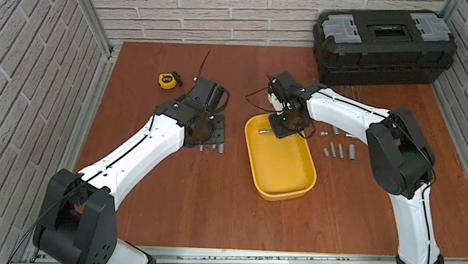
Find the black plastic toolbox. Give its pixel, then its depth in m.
(351, 47), 1.007 m
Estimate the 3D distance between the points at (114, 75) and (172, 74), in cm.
21.3
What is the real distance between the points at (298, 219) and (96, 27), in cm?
90.2
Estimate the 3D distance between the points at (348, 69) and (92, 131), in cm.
81.0
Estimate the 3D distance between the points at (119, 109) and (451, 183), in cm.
100.3
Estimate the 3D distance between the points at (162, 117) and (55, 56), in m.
0.55
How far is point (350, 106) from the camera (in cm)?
64.7
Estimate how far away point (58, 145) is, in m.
0.98
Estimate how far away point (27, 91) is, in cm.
82.2
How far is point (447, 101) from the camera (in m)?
1.15
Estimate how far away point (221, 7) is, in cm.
113.7
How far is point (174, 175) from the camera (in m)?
0.93
